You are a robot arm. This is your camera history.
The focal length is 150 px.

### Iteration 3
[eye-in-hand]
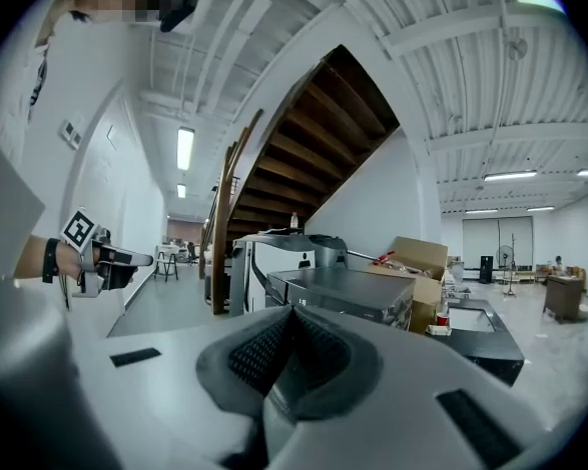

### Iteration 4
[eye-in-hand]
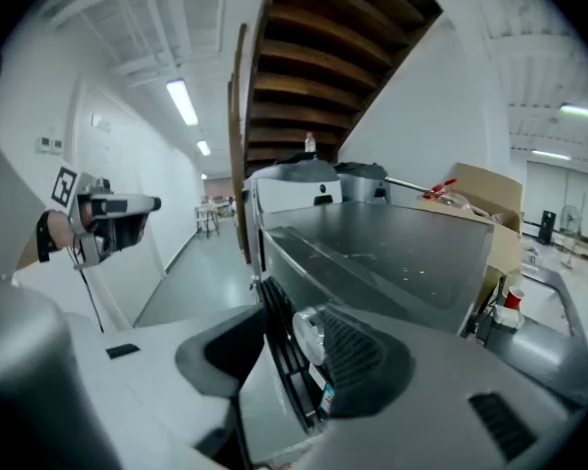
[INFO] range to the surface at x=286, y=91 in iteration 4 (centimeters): 93.6
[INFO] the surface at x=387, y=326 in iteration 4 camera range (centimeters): 6.8
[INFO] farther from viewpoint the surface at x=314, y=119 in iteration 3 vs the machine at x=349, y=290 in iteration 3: surface at x=314, y=119 in iteration 3
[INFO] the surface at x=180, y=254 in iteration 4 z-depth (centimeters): 231.4
